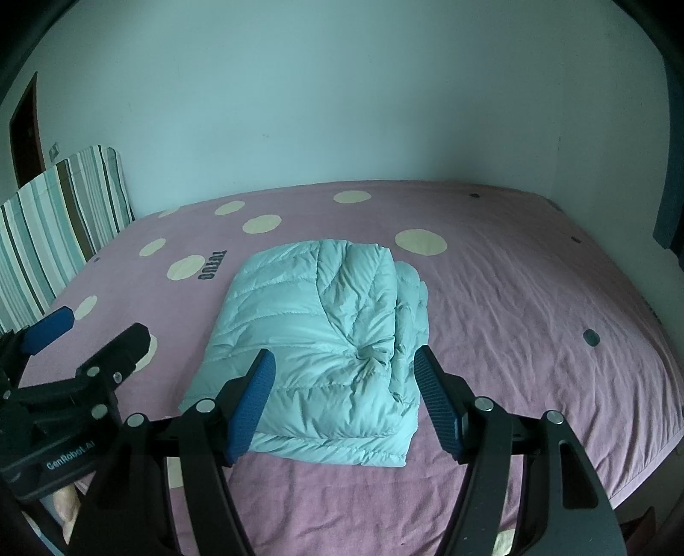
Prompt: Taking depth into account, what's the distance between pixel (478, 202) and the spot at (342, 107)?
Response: 52.7cm

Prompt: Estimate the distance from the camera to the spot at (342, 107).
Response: 70.2cm

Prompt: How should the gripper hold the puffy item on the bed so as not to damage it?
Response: Gently, by a fabric edge

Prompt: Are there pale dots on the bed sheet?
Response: Yes, the sheet has pale dots on it.

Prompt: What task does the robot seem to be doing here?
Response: Folding a piece of clothing

